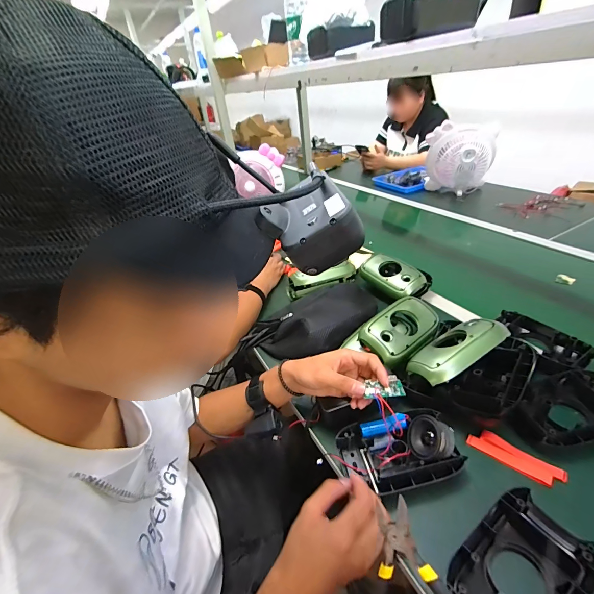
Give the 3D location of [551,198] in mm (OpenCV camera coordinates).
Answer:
(904, -349, 1142)

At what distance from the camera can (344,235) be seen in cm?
18.6

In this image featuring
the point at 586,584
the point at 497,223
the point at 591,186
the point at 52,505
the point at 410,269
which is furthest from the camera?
the point at 591,186

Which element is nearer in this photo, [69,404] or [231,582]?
[69,404]

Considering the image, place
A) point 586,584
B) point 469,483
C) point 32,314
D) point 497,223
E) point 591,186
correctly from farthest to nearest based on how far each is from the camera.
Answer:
point 591,186 > point 497,223 > point 469,483 > point 586,584 > point 32,314

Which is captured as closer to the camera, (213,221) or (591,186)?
(213,221)

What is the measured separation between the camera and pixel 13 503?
0.742 feet

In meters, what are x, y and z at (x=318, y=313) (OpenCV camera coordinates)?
(0.043, 0.032, 0.647)

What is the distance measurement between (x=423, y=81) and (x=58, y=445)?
1903mm

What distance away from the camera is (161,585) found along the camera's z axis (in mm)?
365

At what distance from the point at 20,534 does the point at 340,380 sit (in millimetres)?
339

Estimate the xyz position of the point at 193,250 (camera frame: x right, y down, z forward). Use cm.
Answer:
(-5.9, -2.7, 18.4)

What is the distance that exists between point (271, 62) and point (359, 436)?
1.245 meters

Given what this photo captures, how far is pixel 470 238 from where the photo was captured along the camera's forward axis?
141.8 centimetres

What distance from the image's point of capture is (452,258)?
1.522 meters

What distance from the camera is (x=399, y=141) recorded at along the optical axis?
1.811 metres

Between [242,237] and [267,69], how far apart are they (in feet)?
3.833

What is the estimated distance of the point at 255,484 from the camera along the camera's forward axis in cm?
61.3

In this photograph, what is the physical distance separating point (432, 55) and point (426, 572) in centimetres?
73.0

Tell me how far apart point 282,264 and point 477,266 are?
1001mm

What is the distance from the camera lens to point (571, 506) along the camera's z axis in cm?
38.4

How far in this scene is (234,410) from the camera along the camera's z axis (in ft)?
1.817

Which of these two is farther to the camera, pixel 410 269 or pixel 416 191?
pixel 416 191
